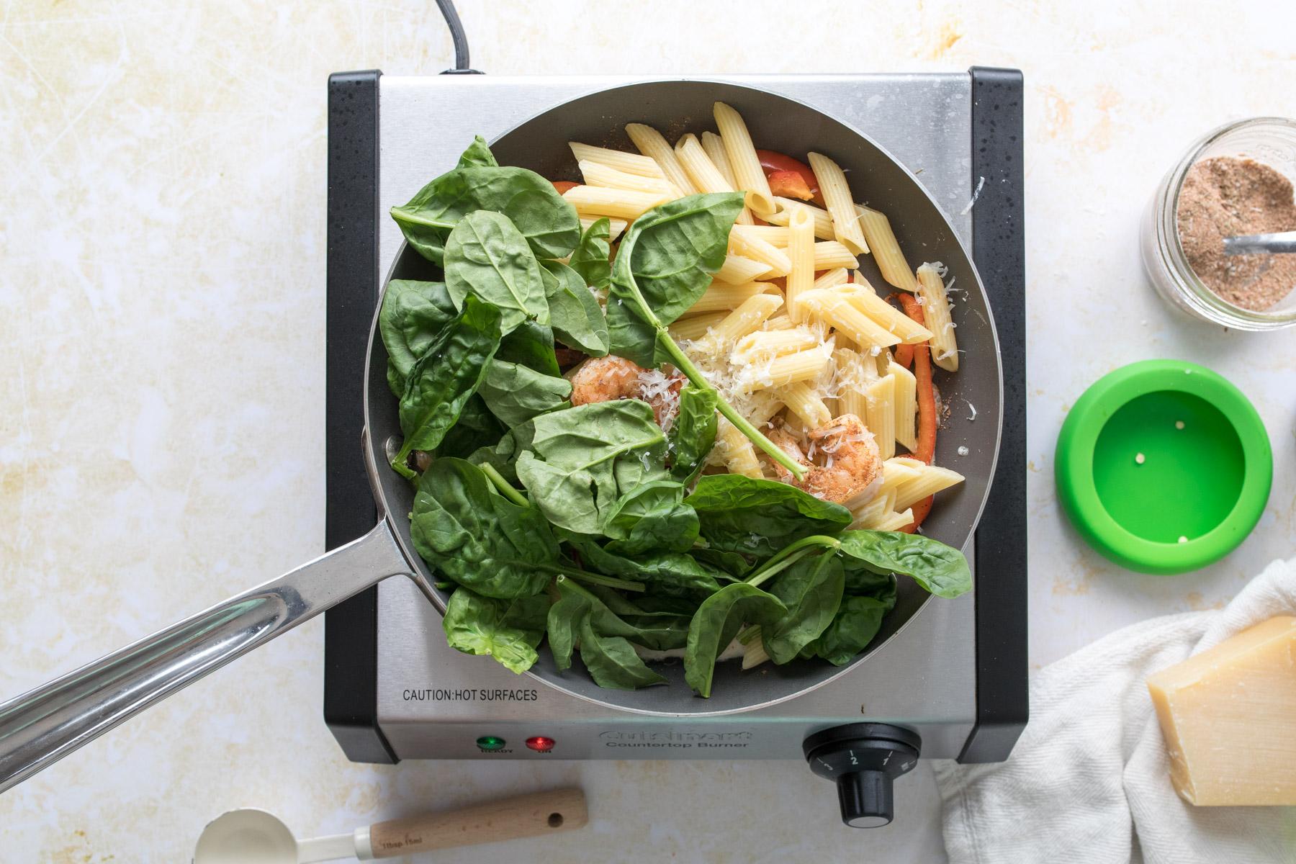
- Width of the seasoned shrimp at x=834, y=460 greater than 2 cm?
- yes
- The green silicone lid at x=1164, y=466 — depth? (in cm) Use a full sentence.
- The camera is separated from the green silicone lid at x=1164, y=466 by 67.1 cm.
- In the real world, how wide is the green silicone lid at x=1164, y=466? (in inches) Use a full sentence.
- A gripper closing on the green silicone lid at x=1164, y=466 needs an opening of about 4.0 in.
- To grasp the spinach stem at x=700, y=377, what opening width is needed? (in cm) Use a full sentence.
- The width of the spinach stem at x=700, y=377 is 0.5 cm.
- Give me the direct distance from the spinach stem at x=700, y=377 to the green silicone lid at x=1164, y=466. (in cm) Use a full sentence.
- The actual distance between the spinach stem at x=700, y=377 and the green silicone lid at x=1164, y=466 is close to 27.5 cm.
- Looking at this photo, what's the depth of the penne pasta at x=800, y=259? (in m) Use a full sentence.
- Looking through the camera, the penne pasta at x=800, y=259 is about 0.561 m away.
